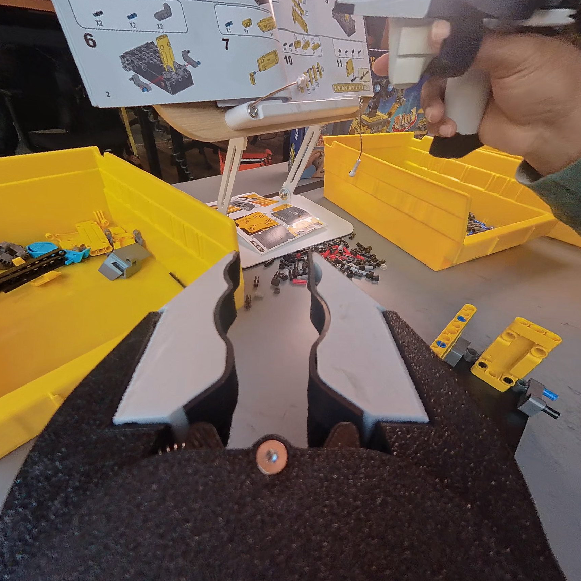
- the depth at the sticker sheet located at 271,222? Answer in a sentence.
- The image puts the sticker sheet located at 271,222 at a depth of 40.2 cm.
- farther from camera: the spot at 492,320 or the yellow beam located at 453,328? Answer in a sentence.
- Of the spot at 492,320 and the yellow beam located at 453,328, the more remote from the camera is the spot at 492,320.
- I want to know how far the grey table located at 447,293 is from the camera. Answer in a sentence.
- The distance from the camera to the grey table located at 447,293 is 32.4 cm.
- Which lies at a shorter distance from the camera: the booklet located at 182,28 or the yellow bin located at 165,212? Answer in a sentence.
- The booklet located at 182,28 and the yellow bin located at 165,212 differ in depth, and the closer of them is the booklet.
- I need to know if the white stand located at 292,109 is closer than 60 cm to the camera. Yes or no?
- Yes
- Measure how much further back the spot at 77,73 is relative to the spot at 297,283. Answer in a sentence.
- From the viewpoint, the spot at 77,73 is farther than the spot at 297,283 by approximately 124.2 cm.
- Find out if the spot at 405,327 is farther than 15 cm from the camera
Yes or no?
- No
- Which of the two, the yellow panel located at 514,349 or the spot at 89,129, is further from the camera? Answer in a sentence.
- Depth comparison of the yellow panel located at 514,349 and the spot at 89,129: the farther is the spot at 89,129.
